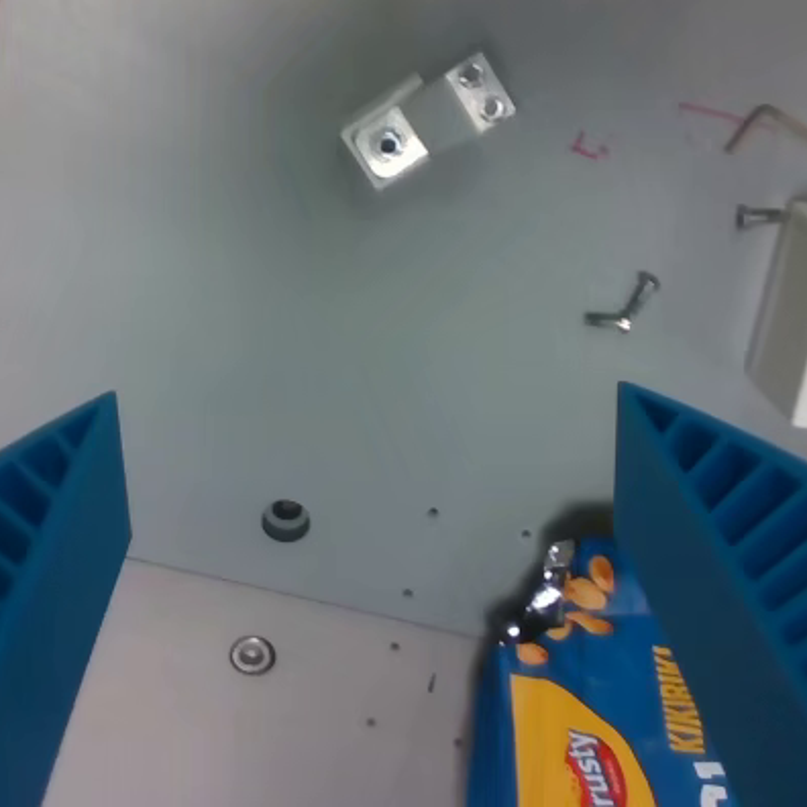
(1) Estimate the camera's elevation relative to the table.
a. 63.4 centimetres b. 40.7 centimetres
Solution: b. 40.7 centimetres
